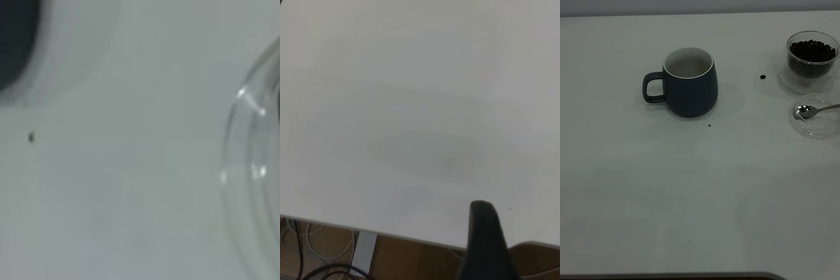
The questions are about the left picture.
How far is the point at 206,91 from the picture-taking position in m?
0.25

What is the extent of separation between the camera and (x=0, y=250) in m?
0.36

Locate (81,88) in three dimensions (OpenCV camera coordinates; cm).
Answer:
(-2.2, -1.9, 30.5)

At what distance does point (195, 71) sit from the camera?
255 millimetres

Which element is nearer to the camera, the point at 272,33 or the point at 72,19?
the point at 272,33

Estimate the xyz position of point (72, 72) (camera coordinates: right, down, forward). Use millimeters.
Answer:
(-26, -26, 309)

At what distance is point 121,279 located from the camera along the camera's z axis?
0.958 ft

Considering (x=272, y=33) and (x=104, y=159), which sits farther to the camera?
(x=104, y=159)

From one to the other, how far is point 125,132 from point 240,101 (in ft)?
0.19

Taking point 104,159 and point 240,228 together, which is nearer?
point 240,228

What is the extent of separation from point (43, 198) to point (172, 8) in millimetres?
107

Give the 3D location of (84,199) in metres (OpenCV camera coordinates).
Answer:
(-0.021, 0.023, 0.307)

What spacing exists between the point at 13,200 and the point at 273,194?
0.15 metres

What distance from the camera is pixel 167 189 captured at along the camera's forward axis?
268 mm

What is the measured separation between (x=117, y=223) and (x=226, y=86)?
0.244ft

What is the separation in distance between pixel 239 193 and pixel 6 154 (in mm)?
141

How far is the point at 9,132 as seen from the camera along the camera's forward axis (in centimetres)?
35.0

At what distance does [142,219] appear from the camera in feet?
0.92

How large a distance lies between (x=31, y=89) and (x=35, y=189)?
4.1cm

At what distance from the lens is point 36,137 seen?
1.089 ft

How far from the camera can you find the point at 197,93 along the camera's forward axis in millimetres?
255
